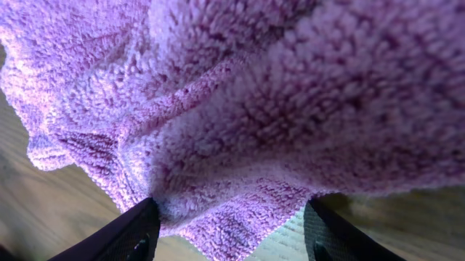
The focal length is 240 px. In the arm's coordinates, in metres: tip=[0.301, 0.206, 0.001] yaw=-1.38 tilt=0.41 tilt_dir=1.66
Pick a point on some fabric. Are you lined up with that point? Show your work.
Fabric: pixel (229, 108)
Going straight down, the gripper lands at: (237, 204)
Offset right in the picture ≈ 0.002 m
Offset up in the picture ≈ 0.046 m
Picture right, in the arm's axes = (cos(yaw), sin(yaw)) = (cos(-1.38), sin(-1.38)) = (0.190, -0.982)
Picture up, in the arm's axes = (-sin(yaw), cos(yaw)) = (0.982, 0.190)
Move = offset right × picture right + offset up × picture up = 0.002 × (0.190, -0.982) + 0.046 × (0.982, 0.190) = (0.046, 0.007) m
Goal = tip + move = (0.301, 0.206) + (0.046, 0.007) = (0.347, 0.213) m
Length of the move = √(0.046² + 0.007²) = 0.047 m
Lined up (within 0.02 m)? 0.047 ≥ 0.02, so no
